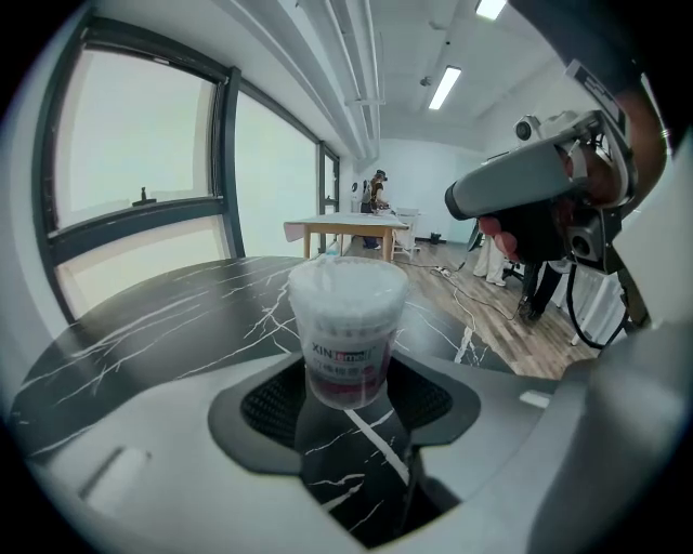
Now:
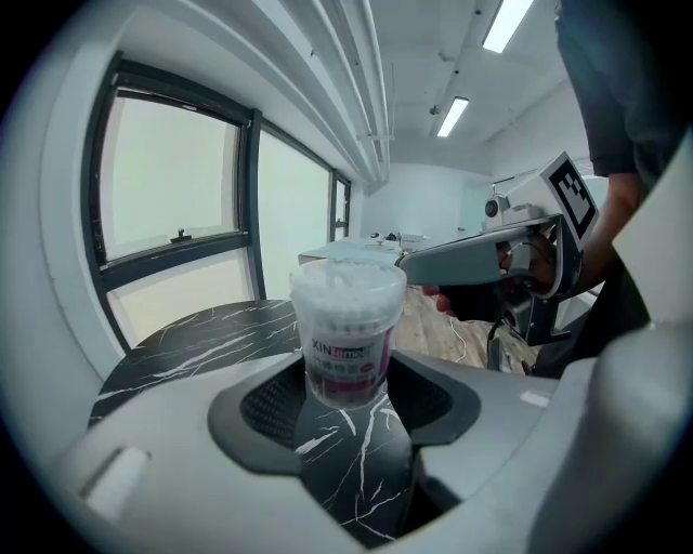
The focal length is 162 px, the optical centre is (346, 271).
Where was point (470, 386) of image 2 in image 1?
on the gripper
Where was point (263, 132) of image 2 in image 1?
[242, 93]
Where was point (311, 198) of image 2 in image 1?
[297, 170]
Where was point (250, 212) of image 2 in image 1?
[226, 174]
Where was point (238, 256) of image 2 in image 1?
[213, 226]
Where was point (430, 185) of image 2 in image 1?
[422, 161]
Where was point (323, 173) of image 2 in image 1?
[309, 145]
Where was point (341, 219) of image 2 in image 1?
[331, 196]
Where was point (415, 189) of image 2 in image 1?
[407, 165]
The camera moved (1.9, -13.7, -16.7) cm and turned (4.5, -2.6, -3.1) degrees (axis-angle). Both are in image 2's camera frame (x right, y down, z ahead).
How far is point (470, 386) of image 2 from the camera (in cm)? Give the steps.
In image 1: it moves with the camera, so can't triangulate
Depth by eye ~ 5.2 cm
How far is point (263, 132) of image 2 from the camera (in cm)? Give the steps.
In image 1: (242, 93)
Lens distortion: too large to triangulate
Depth by eye ~ 96.8 cm
